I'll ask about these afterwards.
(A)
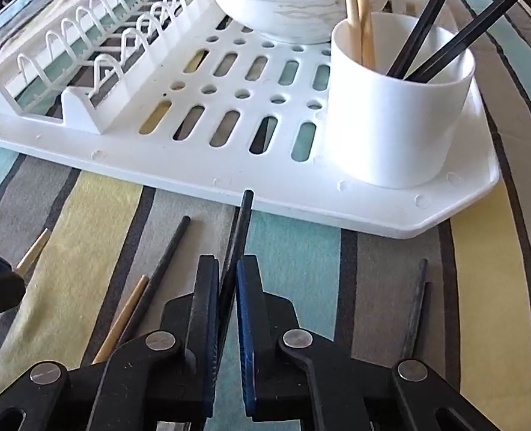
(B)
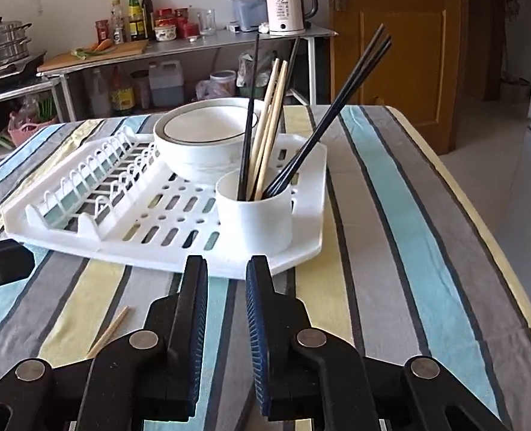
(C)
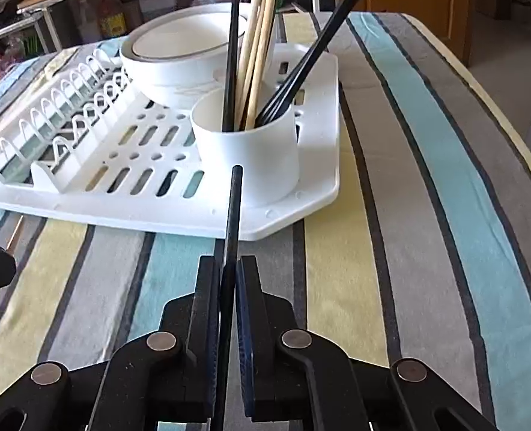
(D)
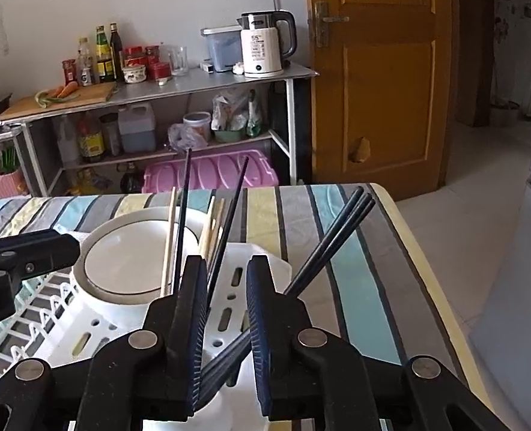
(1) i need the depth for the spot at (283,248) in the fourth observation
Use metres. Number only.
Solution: 0.470
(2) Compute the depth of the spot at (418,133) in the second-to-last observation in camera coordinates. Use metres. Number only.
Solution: 0.307
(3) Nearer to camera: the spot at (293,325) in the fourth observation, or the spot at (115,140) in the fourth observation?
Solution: spot at (293,325) in the fourth observation
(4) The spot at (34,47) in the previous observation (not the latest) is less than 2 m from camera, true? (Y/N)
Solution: Y
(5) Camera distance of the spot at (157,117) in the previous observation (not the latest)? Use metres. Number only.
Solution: 0.354
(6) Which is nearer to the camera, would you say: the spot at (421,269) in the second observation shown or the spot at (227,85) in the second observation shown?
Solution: spot at (421,269) in the second observation shown
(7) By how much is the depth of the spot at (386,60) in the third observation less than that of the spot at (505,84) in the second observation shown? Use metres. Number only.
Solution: 2.317
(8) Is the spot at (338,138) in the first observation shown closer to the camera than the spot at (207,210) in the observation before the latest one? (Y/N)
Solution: Y
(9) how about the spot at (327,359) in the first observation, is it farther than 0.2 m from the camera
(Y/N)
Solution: N
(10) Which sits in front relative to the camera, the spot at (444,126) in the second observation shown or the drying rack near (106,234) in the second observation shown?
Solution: drying rack near (106,234) in the second observation shown
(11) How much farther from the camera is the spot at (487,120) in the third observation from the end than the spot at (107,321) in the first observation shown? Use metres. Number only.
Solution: 2.274
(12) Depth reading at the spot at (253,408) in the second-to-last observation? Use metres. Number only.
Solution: 0.070
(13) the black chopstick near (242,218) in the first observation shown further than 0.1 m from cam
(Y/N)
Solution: Y
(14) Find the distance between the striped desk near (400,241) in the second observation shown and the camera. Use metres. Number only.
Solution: 0.363
